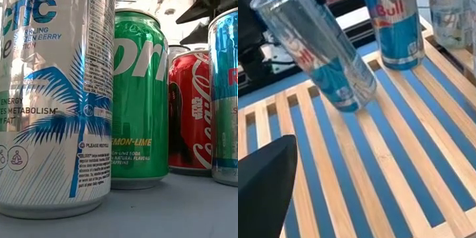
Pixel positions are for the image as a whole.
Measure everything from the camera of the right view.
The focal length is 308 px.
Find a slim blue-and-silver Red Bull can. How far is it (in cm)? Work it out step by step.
Pixel: (315, 55)
Opposite edges: (294, 60), (340, 27)
Size in the image = √((340 − 294)² + (60 − 27)²) = 57 px
True size ≈ 5.2 cm
Depth = focal length × true size ÷ size in the image = 308 × 5.2 ÷ 57 = 28.1 cm
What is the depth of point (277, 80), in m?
0.69
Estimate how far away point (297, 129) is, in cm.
34.0
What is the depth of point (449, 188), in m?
0.27
